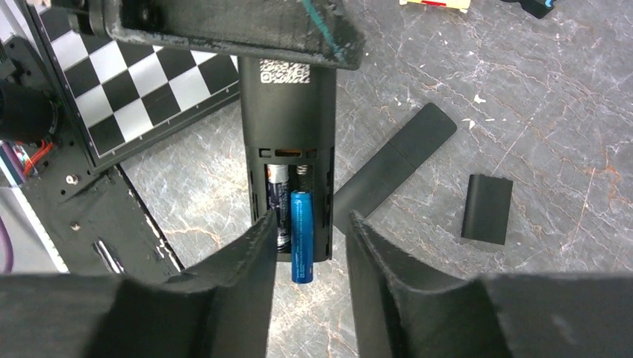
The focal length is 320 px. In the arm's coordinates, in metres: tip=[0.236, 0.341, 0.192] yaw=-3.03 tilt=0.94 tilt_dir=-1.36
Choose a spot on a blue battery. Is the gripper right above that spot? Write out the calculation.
Blue battery: at (301, 218)
Spot straight below the gripper: (311, 216)
Offset right in the image ~ -0.003 m
Offset up in the image ~ -0.001 m
Image right, in the arm's axes = (cos(yaw), sin(yaw)) = (cos(-3.03), sin(-3.03)) = (-0.994, -0.111)
Image up, in the arm's axes = (-sin(yaw), cos(yaw)) = (0.111, -0.994)
Move = offset right * image right + offset up * image up = -0.003 * (-0.994, -0.111) + (-0.001) * (0.111, -0.994) = (0.003, 0.001) m
Target = tip + move = (0.236, 0.341) + (0.003, 0.001) = (0.239, 0.342) m
Length of the move = sqrt(0.003**2 + 0.001**2) = 0.003 m
Lined up (within 0.02 m)? 0.003 < 0.02, so yes
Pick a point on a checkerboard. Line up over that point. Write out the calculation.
Checkerboard: at (141, 89)
Spot straight below the gripper: (311, 216)
Offset right in the image ~ -0.204 m
Offset up in the image ~ 0.120 m
Image right, in the arm's axes = (cos(yaw), sin(yaw)) = (cos(-3.03), sin(-3.03)) = (-0.994, -0.111)
Image up, in the arm's axes = (-sin(yaw), cos(yaw)) = (0.111, -0.994)
Move = offset right * image right + offset up * image up = -0.204 * (-0.994, -0.111) + 0.120 * (0.111, -0.994) = (0.216, -0.097) m
Target = tip + move = (0.236, 0.341) + (0.216, -0.097) = (0.452, 0.244) m
Length of the move = sqrt(0.216**2 + (-0.097)**2) = 0.237 m
Lined up before the move (within 0.02 m)? 0.237 >= 0.02, so no
